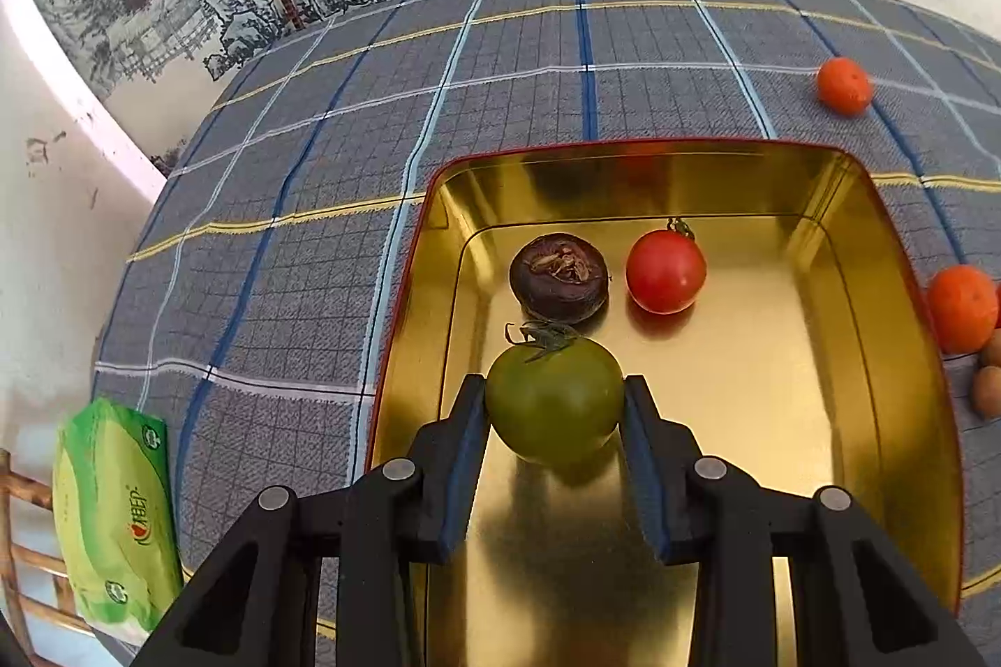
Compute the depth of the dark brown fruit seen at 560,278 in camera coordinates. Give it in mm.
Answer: 160 millimeters.
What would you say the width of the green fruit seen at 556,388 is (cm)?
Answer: 3.5 centimeters.
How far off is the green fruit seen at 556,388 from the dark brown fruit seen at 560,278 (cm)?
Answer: 6.5 centimeters.
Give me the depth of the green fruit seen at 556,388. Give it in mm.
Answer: 101 millimeters.
